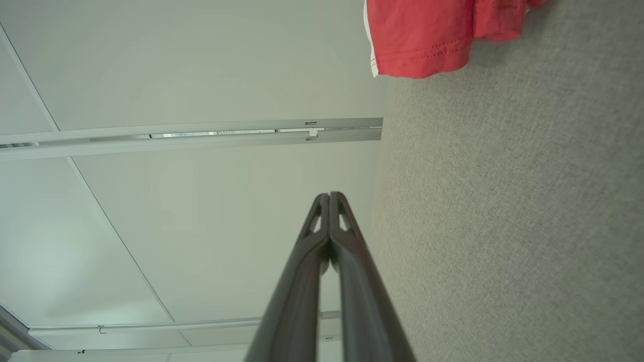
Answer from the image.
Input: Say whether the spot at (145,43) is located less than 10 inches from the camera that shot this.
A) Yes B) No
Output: B)
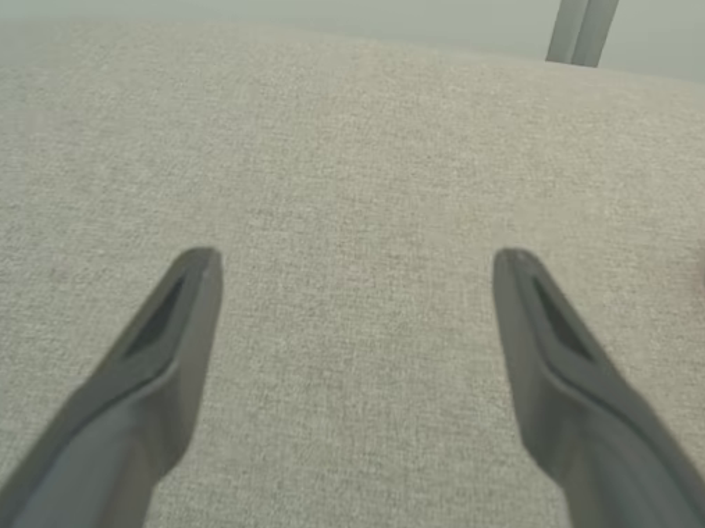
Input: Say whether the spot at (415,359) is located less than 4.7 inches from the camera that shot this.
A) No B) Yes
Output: A)
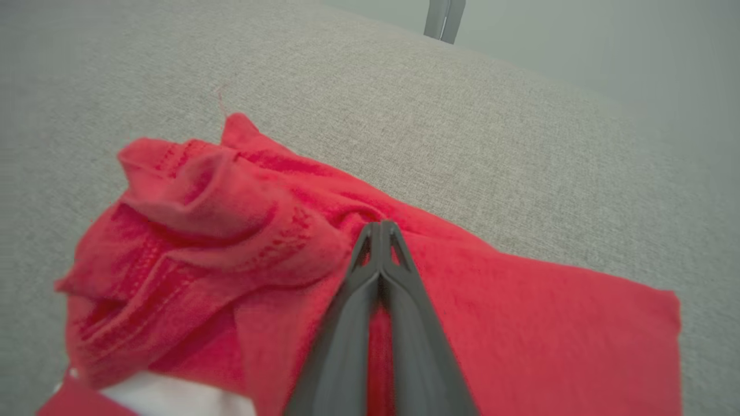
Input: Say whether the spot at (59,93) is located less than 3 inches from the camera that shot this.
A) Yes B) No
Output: B)
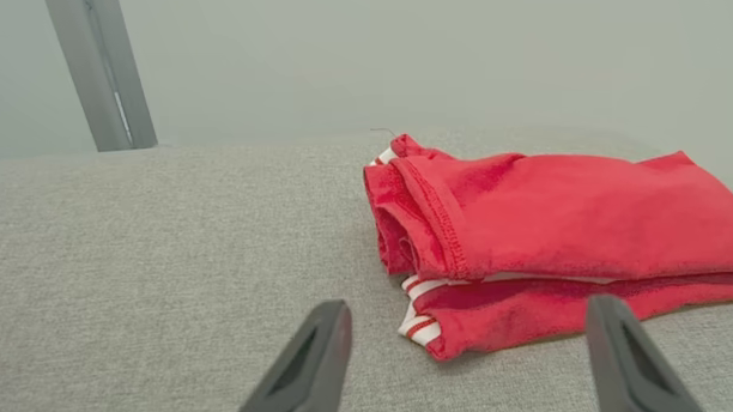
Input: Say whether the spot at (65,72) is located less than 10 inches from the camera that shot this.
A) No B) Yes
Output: A)
